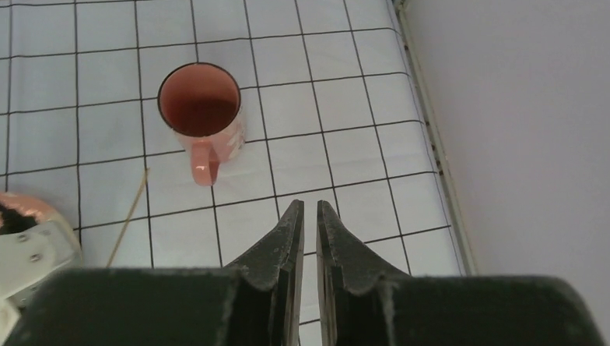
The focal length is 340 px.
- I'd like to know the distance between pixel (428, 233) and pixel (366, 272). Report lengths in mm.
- 436 mm
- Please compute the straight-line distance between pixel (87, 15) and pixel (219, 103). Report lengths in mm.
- 264 mm
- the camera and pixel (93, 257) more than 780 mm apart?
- no
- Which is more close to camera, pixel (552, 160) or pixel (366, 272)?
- pixel (366, 272)
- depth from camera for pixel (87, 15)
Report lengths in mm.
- 493 mm
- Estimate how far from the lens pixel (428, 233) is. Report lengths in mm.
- 473 mm
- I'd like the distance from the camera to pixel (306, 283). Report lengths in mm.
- 438 mm
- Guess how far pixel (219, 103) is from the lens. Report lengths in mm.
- 426 mm
